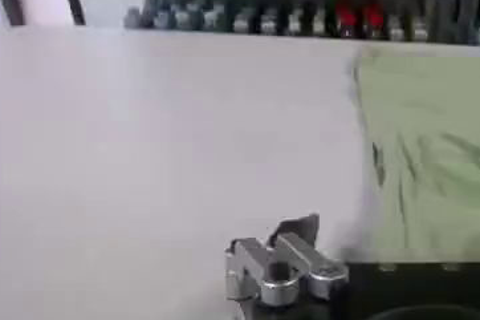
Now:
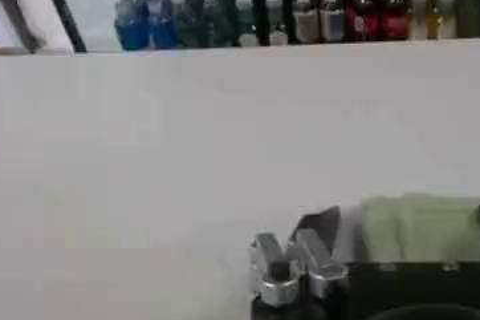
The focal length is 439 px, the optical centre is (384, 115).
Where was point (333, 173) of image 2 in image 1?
[313, 106]
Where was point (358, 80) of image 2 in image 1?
[336, 61]
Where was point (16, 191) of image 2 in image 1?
[93, 99]
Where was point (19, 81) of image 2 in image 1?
[81, 42]
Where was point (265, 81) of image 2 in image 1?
[267, 56]
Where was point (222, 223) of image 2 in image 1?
[236, 124]
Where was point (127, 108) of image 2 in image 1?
[166, 63]
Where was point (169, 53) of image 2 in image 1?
[194, 35]
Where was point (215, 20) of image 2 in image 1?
hidden
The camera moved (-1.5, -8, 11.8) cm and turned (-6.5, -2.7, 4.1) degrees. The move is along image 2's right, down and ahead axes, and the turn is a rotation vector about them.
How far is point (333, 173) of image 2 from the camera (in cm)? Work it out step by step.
Same point in image 1: (313, 106)
Lens distortion: small
Corrected for the turn = (313, 106) rotated by (6.5, 2.7, -4.1) degrees = (331, 60)
Shift in y = 60 - 173 = -113 px
Pixels from centre = 60 - 115 = -55 px
Depth = (focal length × move down - pixels from centre × move ahead) / shift = (439 × (-8) - (-55) × 11.8) / (-113) = (-3512 - (-649)) / (-113) = -2863 / (-113) = 25.3 cm
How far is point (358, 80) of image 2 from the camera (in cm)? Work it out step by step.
Same point in image 1: (336, 61)
Lens distortion: small
Corrected for the turn = (336, 61) rotated by (6.5, 2.7, -4.1) degrees = (350, 13)
Shift in y = 13 - 80 = -67 px
Pixels from centre = 13 - 115 = -102 px
Depth = (focal length × move down - pixels from centre × move ahead) / shift = (439 × (-8) - (-102) × 11.8) / (-67) = (-3512 - (-1203.6)) / (-67) = -2308.4 / (-67) = 34.5 cm
